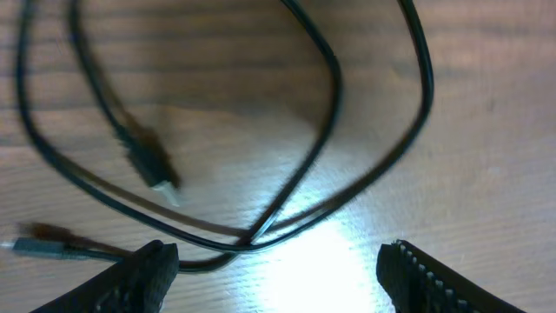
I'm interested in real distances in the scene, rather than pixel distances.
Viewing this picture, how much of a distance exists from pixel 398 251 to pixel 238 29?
4.40 inches

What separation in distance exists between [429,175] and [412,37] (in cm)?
7.0

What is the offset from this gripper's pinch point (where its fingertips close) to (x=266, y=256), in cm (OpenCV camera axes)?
(-0.7, 2.1, 6.0)

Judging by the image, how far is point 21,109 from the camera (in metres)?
0.131

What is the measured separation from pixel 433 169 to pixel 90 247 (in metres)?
0.186

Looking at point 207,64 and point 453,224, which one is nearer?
point 207,64

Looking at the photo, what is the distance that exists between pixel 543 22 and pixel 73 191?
0.802ft

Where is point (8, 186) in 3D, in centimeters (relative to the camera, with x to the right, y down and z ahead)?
(-13.5, 1.5, 13.9)

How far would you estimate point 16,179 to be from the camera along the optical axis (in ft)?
0.453

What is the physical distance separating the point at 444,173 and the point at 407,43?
0.230ft

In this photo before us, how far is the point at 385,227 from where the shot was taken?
0.507 feet

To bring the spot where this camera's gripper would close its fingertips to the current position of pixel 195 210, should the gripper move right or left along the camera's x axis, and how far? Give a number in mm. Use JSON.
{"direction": "left", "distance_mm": 43}

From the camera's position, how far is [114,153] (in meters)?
0.138

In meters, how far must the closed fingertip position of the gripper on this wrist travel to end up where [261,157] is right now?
0.058

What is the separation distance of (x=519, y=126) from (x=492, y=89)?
26mm

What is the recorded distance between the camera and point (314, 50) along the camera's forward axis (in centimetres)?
13.2

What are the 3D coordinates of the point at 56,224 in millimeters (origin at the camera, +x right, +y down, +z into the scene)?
(-116, 35, 144)

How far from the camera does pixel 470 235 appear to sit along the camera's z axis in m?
0.158

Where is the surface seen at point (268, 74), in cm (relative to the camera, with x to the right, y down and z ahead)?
(-0.6, -3.9, 13.3)

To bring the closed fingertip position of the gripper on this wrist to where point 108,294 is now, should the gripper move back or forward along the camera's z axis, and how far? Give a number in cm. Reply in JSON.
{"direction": "back", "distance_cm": 3.3}

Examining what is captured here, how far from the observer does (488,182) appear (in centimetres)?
15.1

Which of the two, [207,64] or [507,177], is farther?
[507,177]

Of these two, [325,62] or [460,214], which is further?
[460,214]

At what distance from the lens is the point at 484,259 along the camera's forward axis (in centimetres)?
16.2

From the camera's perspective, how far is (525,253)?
0.534 ft
